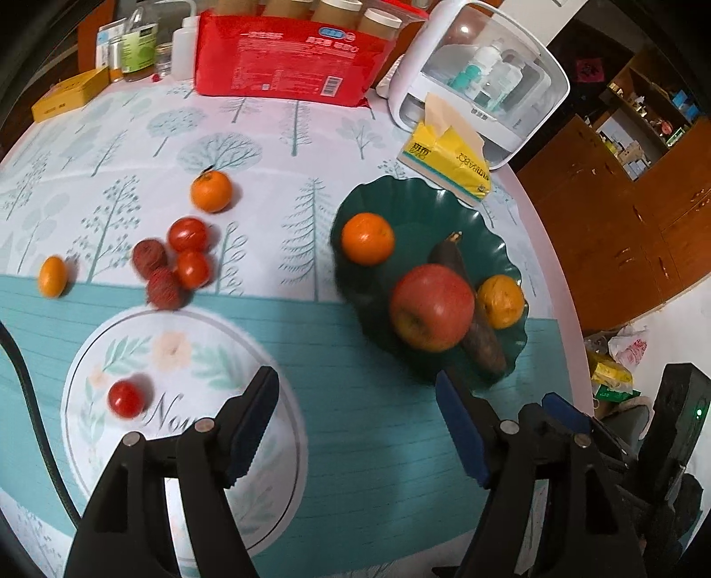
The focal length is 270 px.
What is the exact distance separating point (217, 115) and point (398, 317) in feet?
1.14

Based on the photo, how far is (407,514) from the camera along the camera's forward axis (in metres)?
0.17

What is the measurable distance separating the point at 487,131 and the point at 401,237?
0.935ft

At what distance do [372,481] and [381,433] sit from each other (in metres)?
0.04

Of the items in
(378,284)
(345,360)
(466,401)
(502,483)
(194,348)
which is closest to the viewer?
(502,483)

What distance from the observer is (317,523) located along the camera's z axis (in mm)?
148

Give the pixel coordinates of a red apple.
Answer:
(431, 307)

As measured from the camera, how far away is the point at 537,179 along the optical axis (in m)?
1.56

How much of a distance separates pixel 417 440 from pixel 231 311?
0.18 m

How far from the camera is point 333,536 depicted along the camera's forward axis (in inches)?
5.78

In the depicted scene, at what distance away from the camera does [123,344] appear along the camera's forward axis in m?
0.15

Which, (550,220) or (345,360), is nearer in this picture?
(345,360)

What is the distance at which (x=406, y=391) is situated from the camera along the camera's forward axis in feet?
0.71

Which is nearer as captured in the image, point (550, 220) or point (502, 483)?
point (502, 483)

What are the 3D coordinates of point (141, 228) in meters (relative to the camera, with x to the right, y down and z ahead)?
(-0.190, -0.065, 0.183)

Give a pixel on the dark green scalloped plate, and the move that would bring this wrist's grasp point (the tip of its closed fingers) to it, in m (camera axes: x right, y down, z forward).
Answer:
(498, 249), offset (0.184, -0.101, 0.179)

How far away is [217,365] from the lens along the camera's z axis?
173 millimetres

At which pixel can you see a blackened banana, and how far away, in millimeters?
(482, 338), 222 millimeters

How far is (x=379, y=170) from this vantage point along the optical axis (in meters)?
0.32

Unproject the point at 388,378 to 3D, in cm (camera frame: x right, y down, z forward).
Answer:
(2.8, 6.2, 21.5)

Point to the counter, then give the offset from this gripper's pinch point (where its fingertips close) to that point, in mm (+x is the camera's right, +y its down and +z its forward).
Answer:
(365, 427), offset (9, 61, 62)
